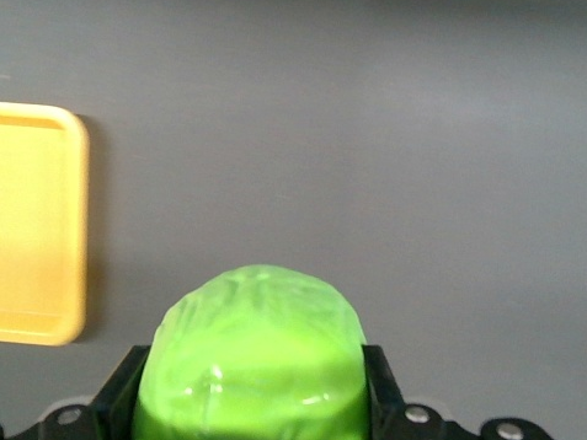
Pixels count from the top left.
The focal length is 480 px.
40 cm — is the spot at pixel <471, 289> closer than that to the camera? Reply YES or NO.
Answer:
NO.
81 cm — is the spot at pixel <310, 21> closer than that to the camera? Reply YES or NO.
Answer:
YES.
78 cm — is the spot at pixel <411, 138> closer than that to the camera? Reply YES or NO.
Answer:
YES.
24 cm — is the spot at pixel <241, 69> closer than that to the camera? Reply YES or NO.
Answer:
NO.
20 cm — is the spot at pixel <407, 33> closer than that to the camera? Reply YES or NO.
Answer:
NO.
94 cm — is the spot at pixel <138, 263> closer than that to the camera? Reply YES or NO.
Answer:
YES.
